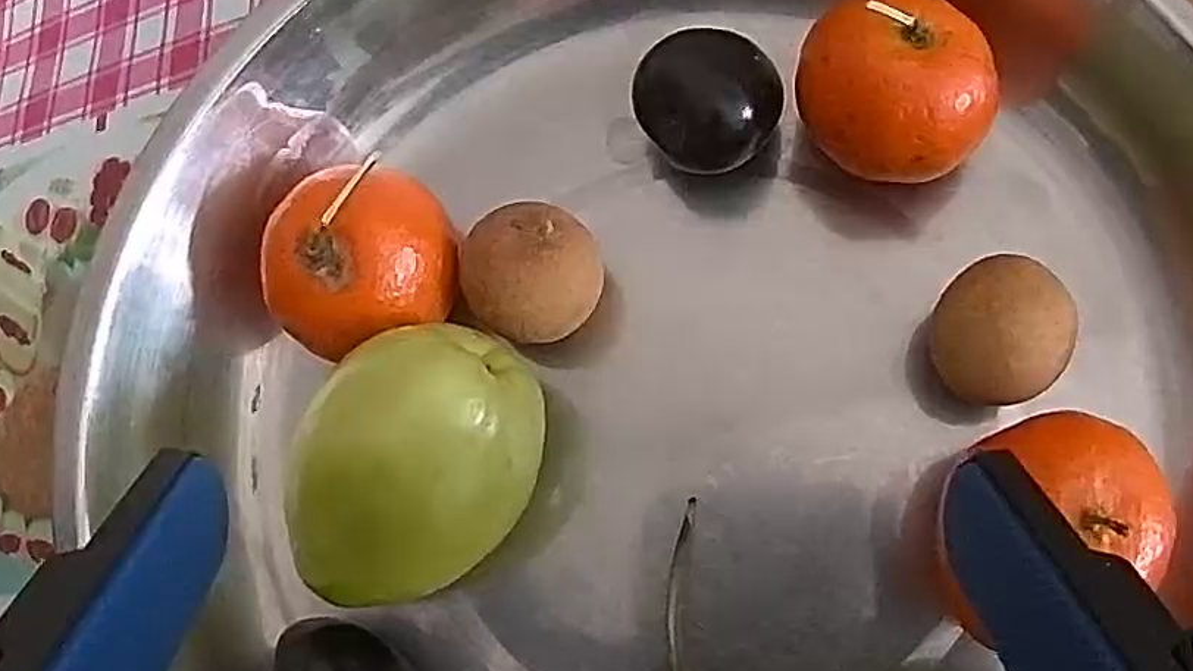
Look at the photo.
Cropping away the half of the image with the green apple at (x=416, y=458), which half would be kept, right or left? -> right
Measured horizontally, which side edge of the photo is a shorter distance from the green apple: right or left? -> left
